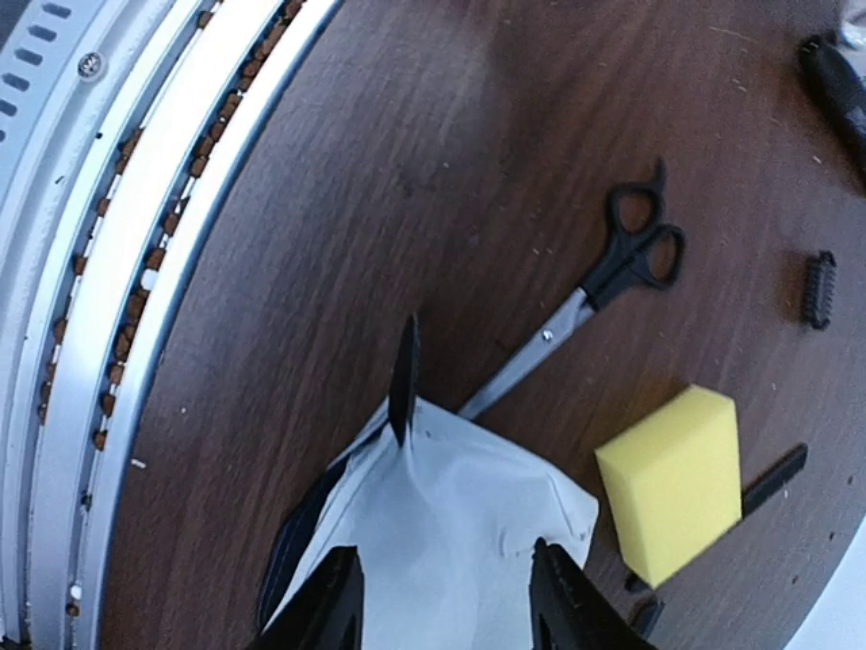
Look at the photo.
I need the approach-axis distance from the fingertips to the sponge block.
Estimated 78 mm.
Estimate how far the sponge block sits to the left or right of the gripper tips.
Looks like 103 mm to the right.
